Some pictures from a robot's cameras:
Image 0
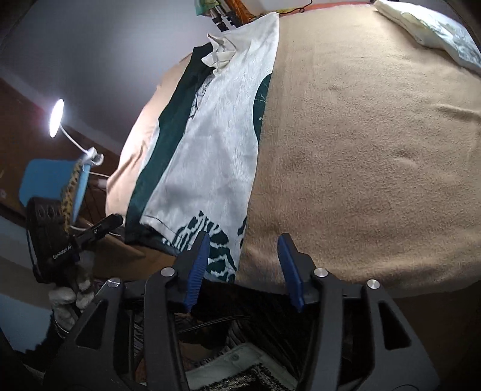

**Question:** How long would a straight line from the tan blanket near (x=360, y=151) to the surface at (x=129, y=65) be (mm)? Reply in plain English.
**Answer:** 961 mm

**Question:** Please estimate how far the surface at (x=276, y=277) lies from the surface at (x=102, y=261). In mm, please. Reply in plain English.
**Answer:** Somewhere around 1544 mm.

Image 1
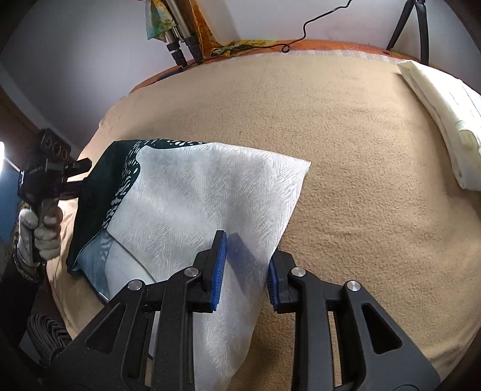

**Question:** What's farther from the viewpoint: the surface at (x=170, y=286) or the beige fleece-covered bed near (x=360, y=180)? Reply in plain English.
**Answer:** the beige fleece-covered bed near (x=360, y=180)

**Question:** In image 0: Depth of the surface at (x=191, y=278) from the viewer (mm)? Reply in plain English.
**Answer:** Maybe 77 mm.

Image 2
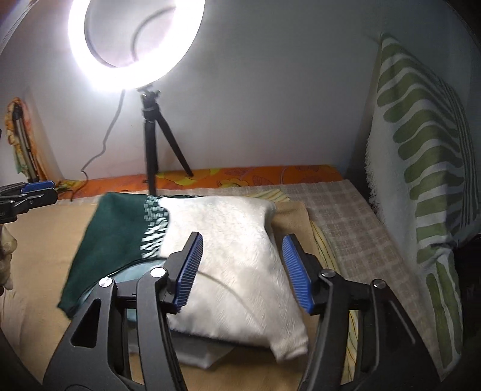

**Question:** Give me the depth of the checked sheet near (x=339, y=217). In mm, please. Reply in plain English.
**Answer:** Looks like 303 mm.

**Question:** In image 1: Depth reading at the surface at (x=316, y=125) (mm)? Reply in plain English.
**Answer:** Roughly 147 mm from the viewpoint.

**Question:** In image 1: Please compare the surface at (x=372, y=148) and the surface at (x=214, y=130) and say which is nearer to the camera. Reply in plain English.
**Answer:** The surface at (x=372, y=148) is the nearer one.

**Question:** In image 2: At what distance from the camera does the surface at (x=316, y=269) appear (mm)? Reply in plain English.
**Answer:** The surface at (x=316, y=269) sits about 76 mm away.

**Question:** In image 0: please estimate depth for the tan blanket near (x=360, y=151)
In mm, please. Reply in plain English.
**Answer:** Its depth is about 127 mm.

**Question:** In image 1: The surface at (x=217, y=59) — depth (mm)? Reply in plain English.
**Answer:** It's about 297 mm away.

